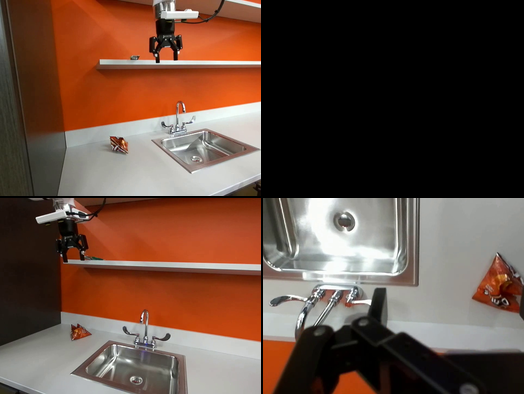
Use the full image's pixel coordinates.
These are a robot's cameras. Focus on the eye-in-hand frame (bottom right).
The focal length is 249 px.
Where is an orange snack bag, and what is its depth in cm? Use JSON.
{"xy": [498, 286], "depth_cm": 61.9}
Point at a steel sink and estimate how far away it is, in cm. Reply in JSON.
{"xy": [413, 233], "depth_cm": 64.5}
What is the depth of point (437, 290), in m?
0.713
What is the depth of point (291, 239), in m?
0.788
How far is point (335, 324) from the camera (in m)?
0.756
